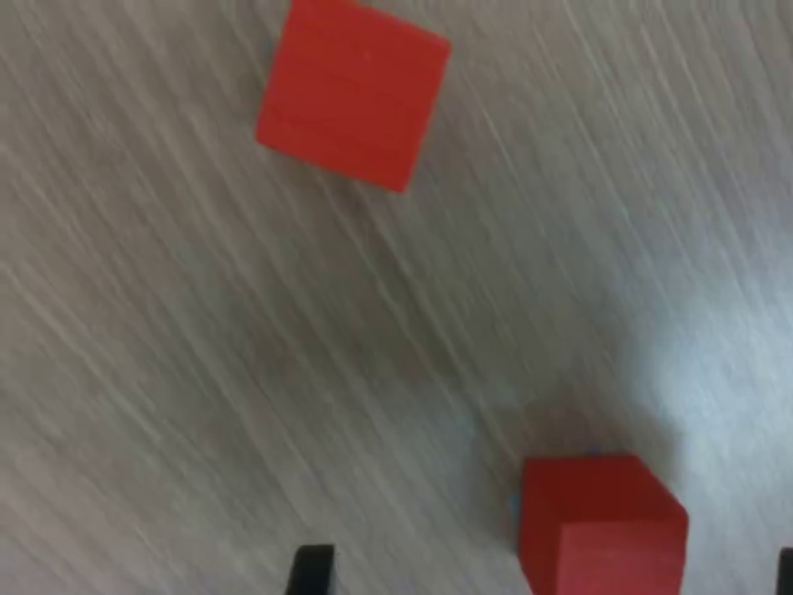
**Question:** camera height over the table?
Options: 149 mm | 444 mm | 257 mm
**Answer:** 149 mm

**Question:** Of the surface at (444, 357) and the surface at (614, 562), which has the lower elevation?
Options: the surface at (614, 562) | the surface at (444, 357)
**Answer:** the surface at (444, 357)

